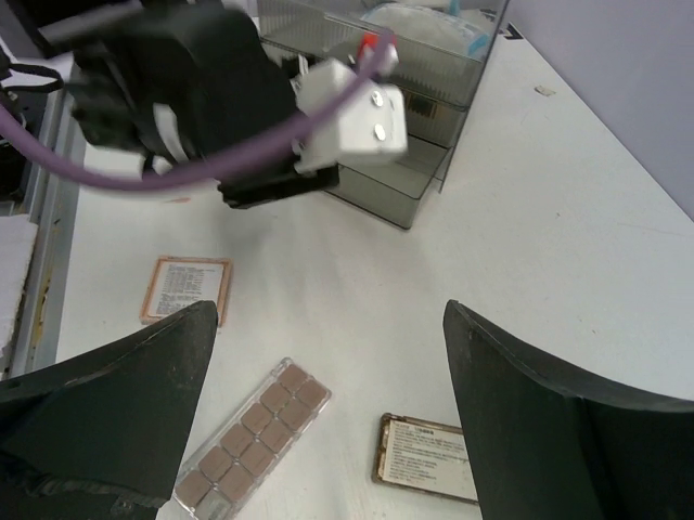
Distance of the pink multi-pan strip located at x=252, y=437 from the lens?
Answer:
Roughly 0.323m
How much distance lies between pixel x=231, y=54 and the pink multi-pan strip located at x=252, y=437, point to point?
Answer:
Roughly 0.266m
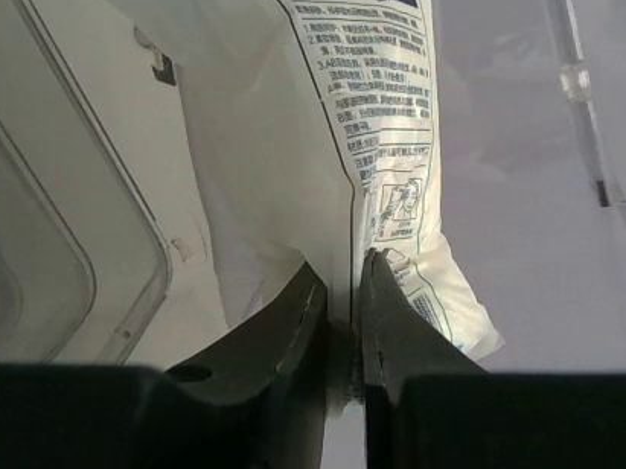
Distance of pixel x=262, y=206 from the lens?
Answer:
Roughly 0.141m
How much distance lies between pixel x=262, y=206 and pixel x=29, y=338, point to point?
Answer:
Roughly 0.249m
